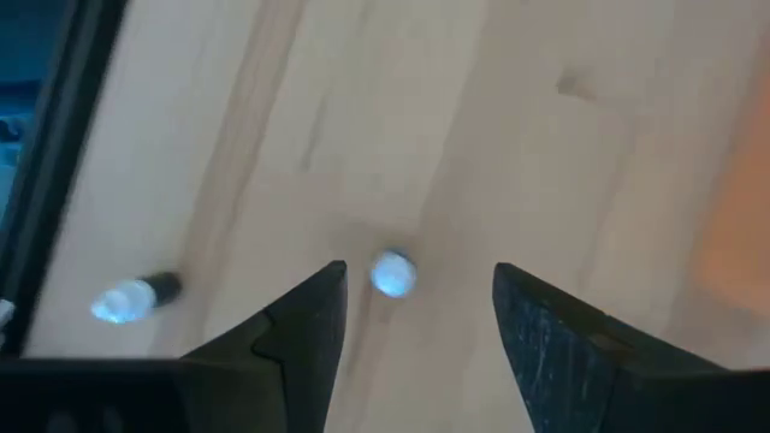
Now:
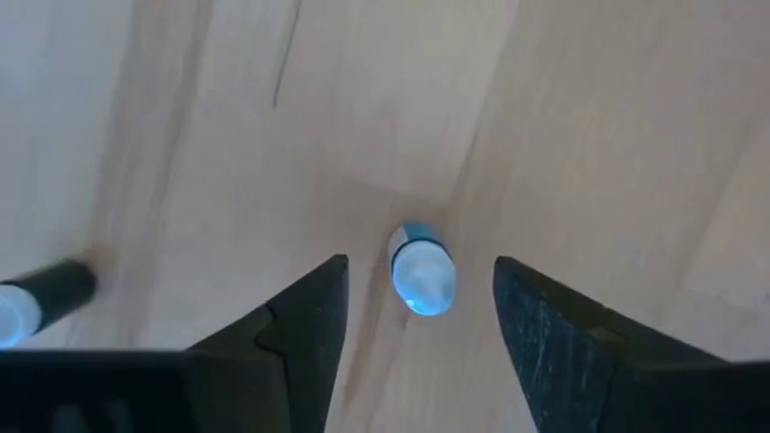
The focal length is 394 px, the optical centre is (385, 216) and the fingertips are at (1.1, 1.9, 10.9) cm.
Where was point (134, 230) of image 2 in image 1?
[210, 252]
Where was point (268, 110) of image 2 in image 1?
[302, 173]
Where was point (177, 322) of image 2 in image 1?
[232, 315]
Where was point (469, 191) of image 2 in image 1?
[428, 223]
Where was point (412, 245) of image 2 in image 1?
[389, 259]
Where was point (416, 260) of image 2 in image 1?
[393, 268]
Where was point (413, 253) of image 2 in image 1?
[390, 263]
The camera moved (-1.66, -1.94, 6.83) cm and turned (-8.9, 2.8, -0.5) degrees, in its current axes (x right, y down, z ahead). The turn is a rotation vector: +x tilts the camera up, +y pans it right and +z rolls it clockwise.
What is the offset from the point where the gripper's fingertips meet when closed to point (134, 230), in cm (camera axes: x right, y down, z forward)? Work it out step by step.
In image 1: (210, 252)
Lens distortion: small
Corrected for the turn = (210, 252) rotated by (8.9, -2.8, 0.5) degrees = (187, 189)
Disparity in x = 187 - 134 = 53 px
Pixels from centre = 187 - 385 = -198 px
Depth = (focal length × move right - pixels from centre × move ahead) / disparity = (394 × (-1.66) - (-198) × 6.83) / 53 = (-654.04 - (-1352.34)) / 53 = 698.3 / 53 = 13.2 cm
Right of the camera = (x - centre x) × depth / focal length = (134 - 385) × 13.2 / 394 = -8.4 cm
Down from the camera = (y - centre y) × depth / focal length = (230 - 216) × 13.2 / 394 = 0.5 cm
Offset = (right, down, depth) - fingertips = (-8.4, 0.5, 13.2) - (1.1, 1.9, 10.9) = (-9.5, -1.4, 2.3) cm
Between the fingers? no
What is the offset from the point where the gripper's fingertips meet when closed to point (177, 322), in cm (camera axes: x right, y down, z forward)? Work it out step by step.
In image 1: (232, 315)
Lens distortion: small
Corrected for the turn = (232, 315) rotated by (8.9, -2.8, 0.5) degrees = (213, 252)
Disparity in y = 252 - 322 = -70 px
Pixels from centre = 252 - 216 = 36 px
Depth = (focal length × move down - pixels from centre × move ahead) / disparity = (394 × (-1.94) - 36 × 6.83) / (-70) = (-764.36 - 245.88) / (-70) = -1010.24 / (-70) = 14.4 cm
Right of the camera = (x - centre x) × depth / focal length = (177 - 385) × 14.4 / 394 = -7.6 cm
Down from the camera = (y - centre y) × depth / focal length = (322 - 216) × 14.4 / 394 = 3.9 cm
Offset = (right, down, depth) - fingertips = (-7.6, 3.9, 14.4) - (1.1, 1.9, 10.9) = (-8.7, 2.0, 3.5) cm
Between the fingers? no
